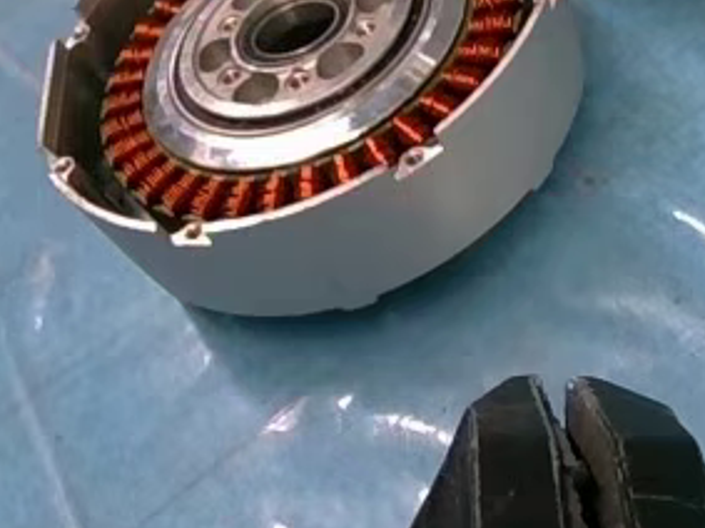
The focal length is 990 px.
1. What's the camera's distance to the spot at (536,133) (metres)? Format: JSON
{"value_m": 0.150}
2. What's the distance to the spot at (100,115) from the camera position (metres)? Format: JSON
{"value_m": 0.184}
3. hey which is further back, the spot at (277,135) or the spot at (123,105)
Format: JSON
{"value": "spot at (123,105)"}
4. Find the distance between the spot at (88,135) and the camera. (in metres) Format: JSON
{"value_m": 0.182}
